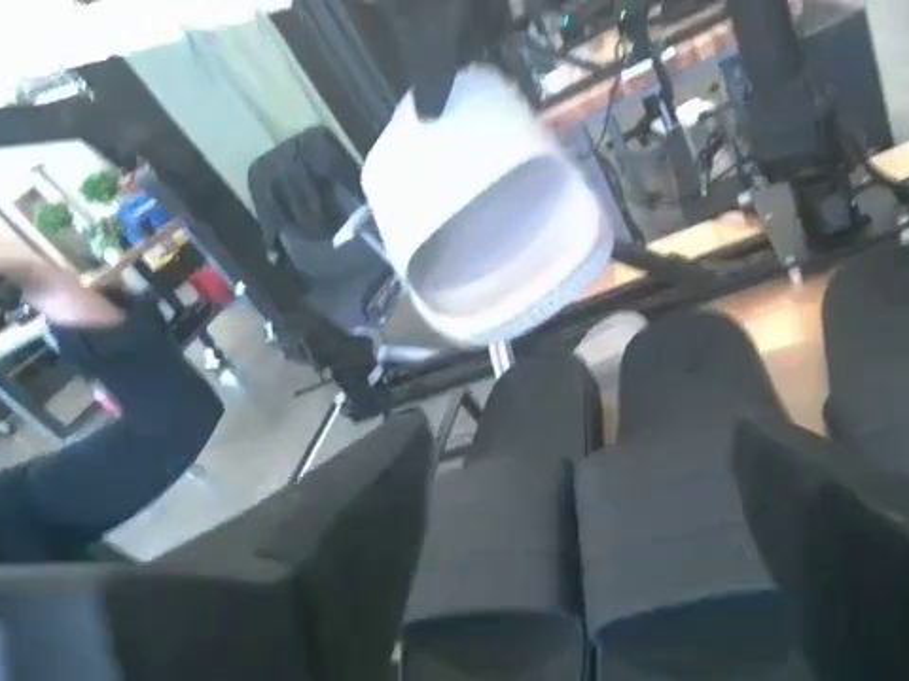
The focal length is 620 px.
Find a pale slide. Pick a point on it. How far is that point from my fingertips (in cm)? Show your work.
Where the fingertips would meet: pixel (587, 445), depth ≈ 10.9 cm
Pale slide: pixel (487, 214), depth ≈ 30.3 cm
Ahead = object depth - fingertip depth = 30.3 - 10.9 = 19.4 cm
Right of the fingertips ≈ -3.0 cm
Down from the fingertips ≈ -8.0 cm
Straight-line distance = √(ahead² + right² + down²) = √(19.4² + (-3.0)² + (-8.0)²) = 21.2 cm
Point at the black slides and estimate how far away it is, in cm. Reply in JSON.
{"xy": [682, 513], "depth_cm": 20.2}
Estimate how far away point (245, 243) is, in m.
0.70
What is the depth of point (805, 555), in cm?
8.2
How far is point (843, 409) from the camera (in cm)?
21.9
